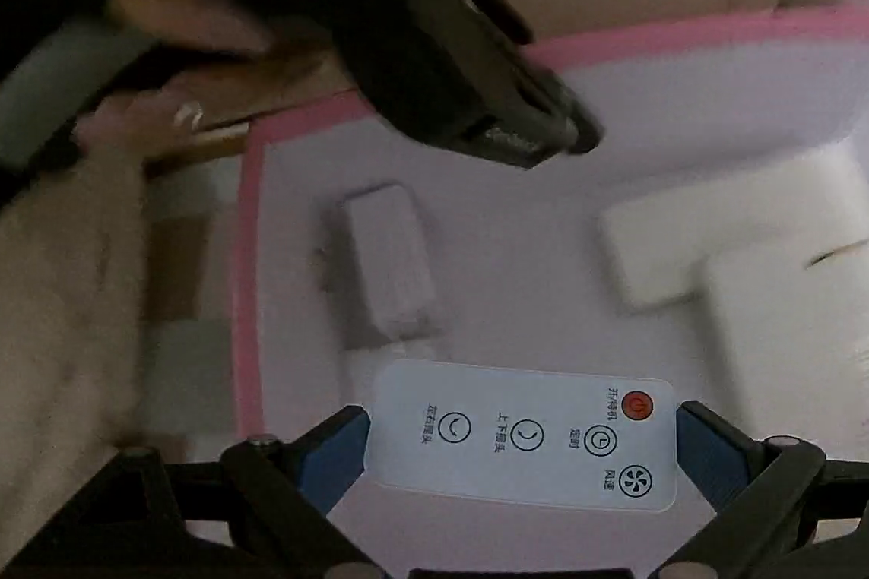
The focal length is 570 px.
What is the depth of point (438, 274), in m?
0.269
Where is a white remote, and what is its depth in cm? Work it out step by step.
Location: (537, 439)
Edges: (518, 502), (529, 371)
Apparent size = sqrt((529 - 518)^2 + (502 - 371)^2) = 131 px
Real size ≈ 3.0 cm
Distance = focal length * real size / apparent size = 570 * 3.0 / 131 = 13.1 cm
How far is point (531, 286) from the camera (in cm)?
26.0
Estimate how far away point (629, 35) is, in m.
0.179
